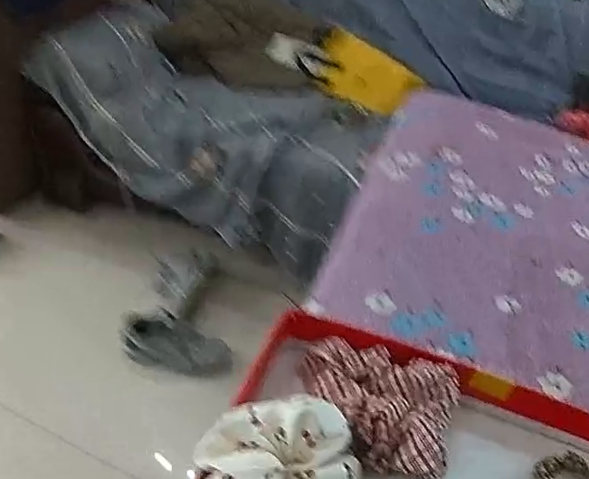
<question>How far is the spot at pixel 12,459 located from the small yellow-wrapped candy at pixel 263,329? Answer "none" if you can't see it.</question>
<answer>none</answer>
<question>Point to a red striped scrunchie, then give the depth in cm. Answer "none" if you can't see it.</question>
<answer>390,397, 26.5 cm</answer>
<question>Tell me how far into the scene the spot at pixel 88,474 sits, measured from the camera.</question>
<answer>The spot at pixel 88,474 sits about 102.7 cm away.</answer>
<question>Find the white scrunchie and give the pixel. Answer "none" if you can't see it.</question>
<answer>272,476</answer>
